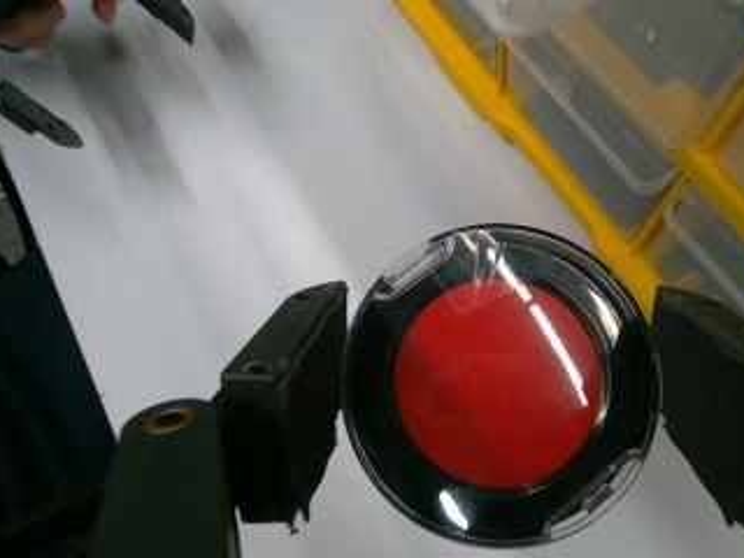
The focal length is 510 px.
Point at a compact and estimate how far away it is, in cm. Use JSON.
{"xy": [501, 377], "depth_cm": 8.0}
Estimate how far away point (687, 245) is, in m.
0.202
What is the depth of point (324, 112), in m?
0.334
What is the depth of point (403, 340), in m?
0.082
